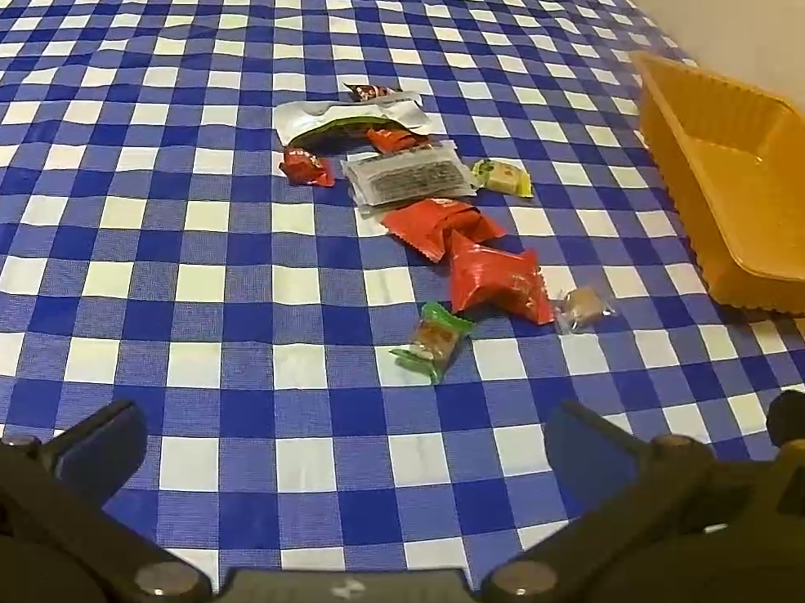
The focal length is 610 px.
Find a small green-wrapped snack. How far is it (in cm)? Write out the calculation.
Pixel: (433, 345)
Opposite edges: (414, 369), (448, 310)
Size in the image = sqrt((448 - 414)^2 + (369 - 310)^2) = 68 px
Real size ≈ 3.7 cm
Distance from the camera = focal length * real size / size in the image = 610 * 3.7 / 68 = 33.2 cm
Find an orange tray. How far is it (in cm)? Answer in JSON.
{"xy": [782, 234], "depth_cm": 44.4}
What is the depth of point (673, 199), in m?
0.445
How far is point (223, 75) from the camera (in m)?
0.502
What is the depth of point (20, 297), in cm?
31.7
